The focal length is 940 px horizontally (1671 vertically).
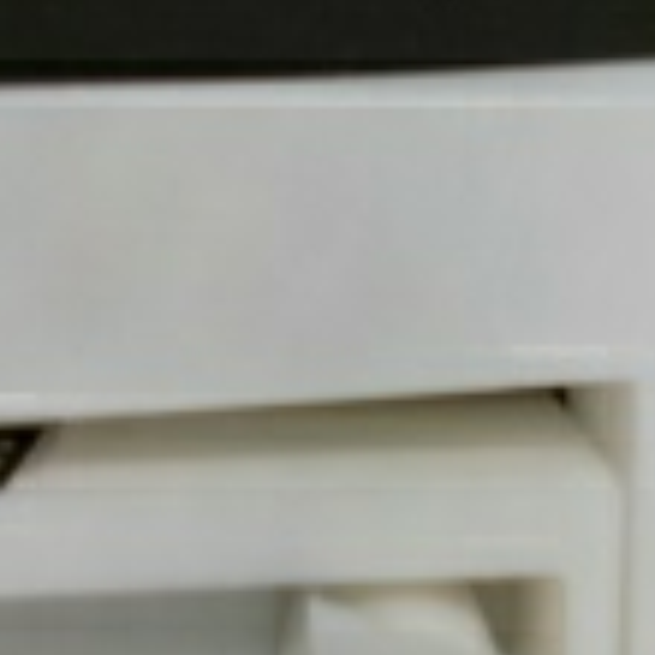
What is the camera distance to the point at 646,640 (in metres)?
0.11

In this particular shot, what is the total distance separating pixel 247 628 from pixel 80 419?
0.03m

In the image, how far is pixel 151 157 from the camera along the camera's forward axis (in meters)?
0.10

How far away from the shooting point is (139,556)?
109 millimetres

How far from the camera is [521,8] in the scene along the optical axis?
0.436 feet

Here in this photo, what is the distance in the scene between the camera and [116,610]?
0.444ft

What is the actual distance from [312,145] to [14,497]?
0.132 feet

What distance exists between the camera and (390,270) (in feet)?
0.35

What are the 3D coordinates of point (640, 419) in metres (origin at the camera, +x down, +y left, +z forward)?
(0.006, -0.037, 0.110)

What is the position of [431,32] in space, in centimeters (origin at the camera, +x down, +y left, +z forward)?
(-2.3, -1.5, 13.3)

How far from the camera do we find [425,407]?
4.63 inches

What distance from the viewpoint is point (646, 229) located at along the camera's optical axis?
108 mm

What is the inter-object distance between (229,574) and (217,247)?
2.1 cm

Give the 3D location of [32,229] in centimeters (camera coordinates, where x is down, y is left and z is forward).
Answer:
(-0.6, 3.2, 10.5)

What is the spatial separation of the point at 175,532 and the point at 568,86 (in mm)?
53

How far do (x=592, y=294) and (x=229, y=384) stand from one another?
0.04 meters

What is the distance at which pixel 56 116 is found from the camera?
0.343ft

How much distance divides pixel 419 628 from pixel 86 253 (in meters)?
0.05
